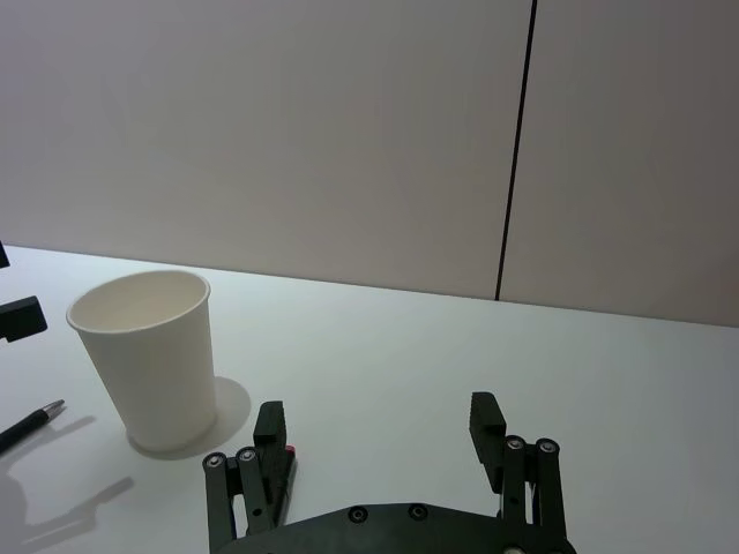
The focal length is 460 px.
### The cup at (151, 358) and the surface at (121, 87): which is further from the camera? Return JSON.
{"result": "surface at (121, 87)"}

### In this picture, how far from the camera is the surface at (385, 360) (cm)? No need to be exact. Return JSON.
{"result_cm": 43}

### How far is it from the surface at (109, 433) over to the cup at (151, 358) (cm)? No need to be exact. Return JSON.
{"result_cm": 13}

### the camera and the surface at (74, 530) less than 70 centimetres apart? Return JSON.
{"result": true}

